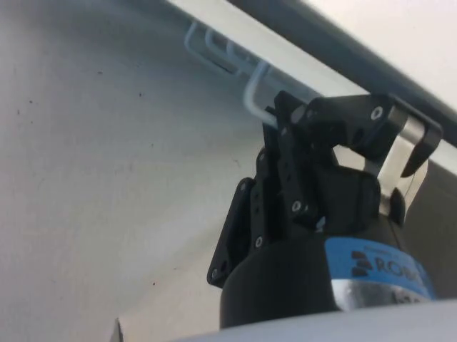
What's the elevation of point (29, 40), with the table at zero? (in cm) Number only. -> 0.0
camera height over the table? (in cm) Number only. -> 49.6
